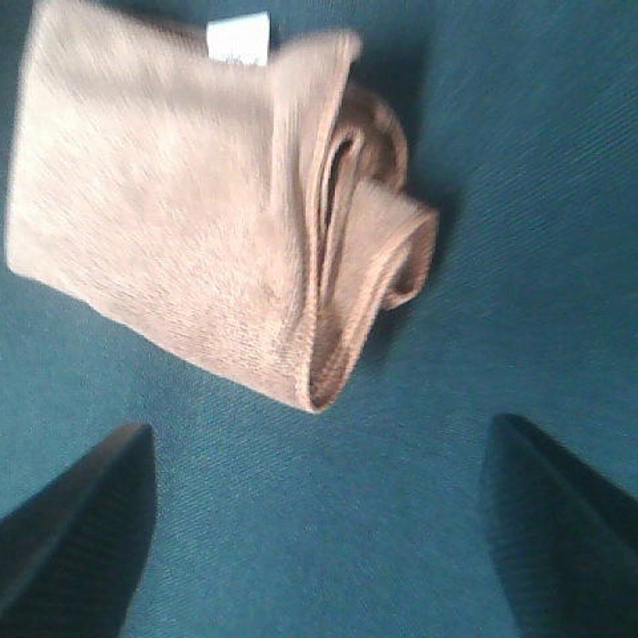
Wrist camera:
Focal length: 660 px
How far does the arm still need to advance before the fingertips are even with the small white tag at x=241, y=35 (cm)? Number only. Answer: 18.0
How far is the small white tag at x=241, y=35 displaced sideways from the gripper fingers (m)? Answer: left by 0.025
